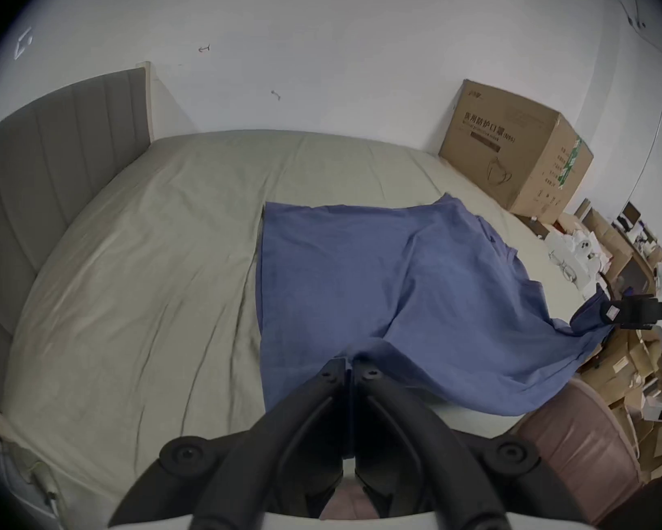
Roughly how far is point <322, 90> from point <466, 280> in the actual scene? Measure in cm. 97 cm.
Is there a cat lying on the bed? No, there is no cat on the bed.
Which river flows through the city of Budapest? The Danube
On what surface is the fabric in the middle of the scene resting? It is resting on a bed with a pale greenish-beige cover.
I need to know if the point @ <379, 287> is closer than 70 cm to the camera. Yes.
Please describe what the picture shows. A black robotic gripper holds the edge of a blue cloth spread over a bed with a pale cover, while a second gripper holds the cloth at the right and a cardboard box stands near the wall.
